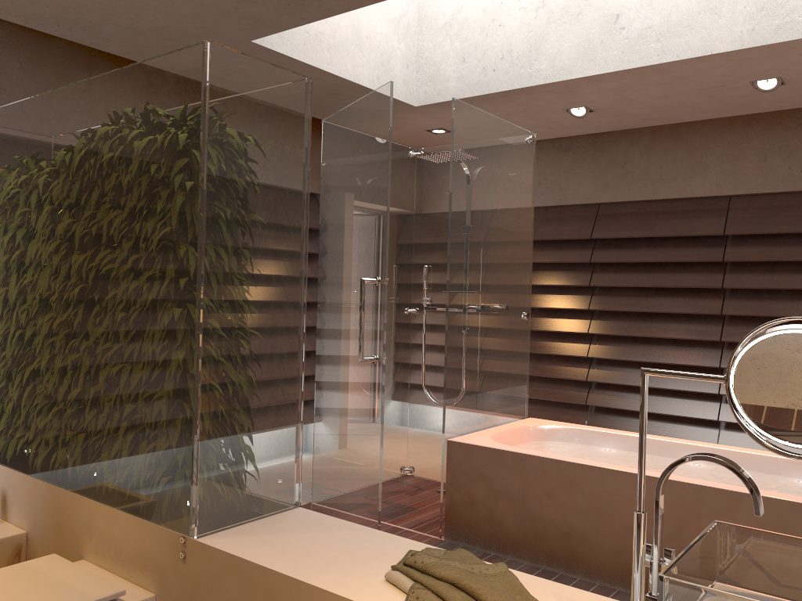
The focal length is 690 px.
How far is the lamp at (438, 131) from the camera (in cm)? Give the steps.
Opposite edges: (426, 130), (450, 130)
Actual size ≈ 18.5 cm
Size in the image = 450 - 426 = 24 px
Depth = focal length × actual size / size in the image = 690 × 18.5 / 24 = 531.9 cm
